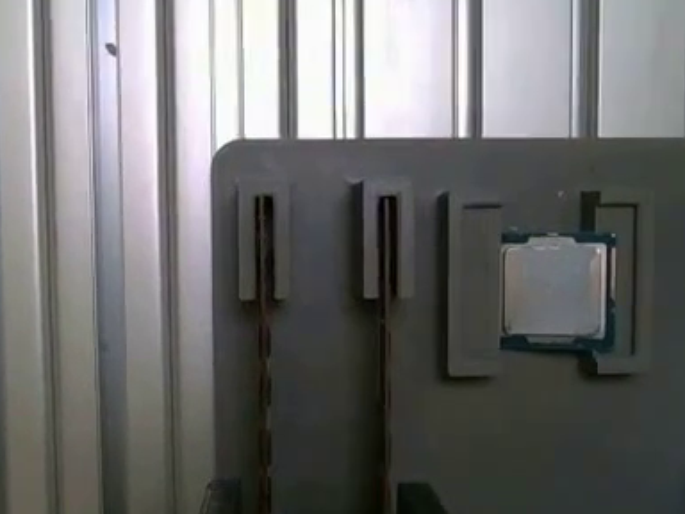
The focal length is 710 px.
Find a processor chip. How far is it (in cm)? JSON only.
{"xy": [557, 275], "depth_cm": 21.9}
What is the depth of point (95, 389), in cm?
23.4
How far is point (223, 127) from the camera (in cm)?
23.0
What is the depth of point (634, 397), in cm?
23.1
